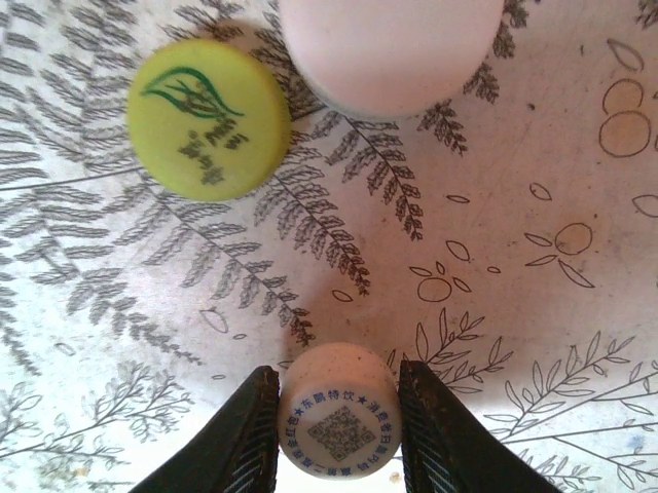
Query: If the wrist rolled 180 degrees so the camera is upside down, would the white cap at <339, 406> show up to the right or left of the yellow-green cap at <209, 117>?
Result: Left.
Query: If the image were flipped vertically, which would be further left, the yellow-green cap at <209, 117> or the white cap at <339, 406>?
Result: The yellow-green cap.
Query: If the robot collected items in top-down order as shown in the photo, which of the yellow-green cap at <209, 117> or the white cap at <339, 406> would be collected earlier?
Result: The yellow-green cap.
